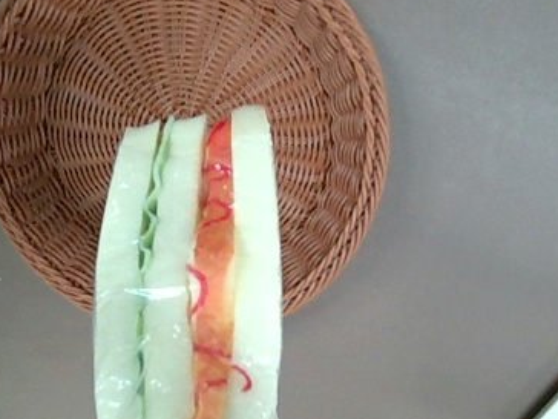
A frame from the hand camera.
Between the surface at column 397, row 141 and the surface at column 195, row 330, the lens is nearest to the surface at column 195, row 330.
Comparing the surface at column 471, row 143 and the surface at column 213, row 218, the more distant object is the surface at column 471, row 143.
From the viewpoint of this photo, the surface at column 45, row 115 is 45.3 cm away.
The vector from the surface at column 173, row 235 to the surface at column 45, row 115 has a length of 34.9 cm.
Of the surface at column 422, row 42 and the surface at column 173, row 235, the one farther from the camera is the surface at column 422, row 42.
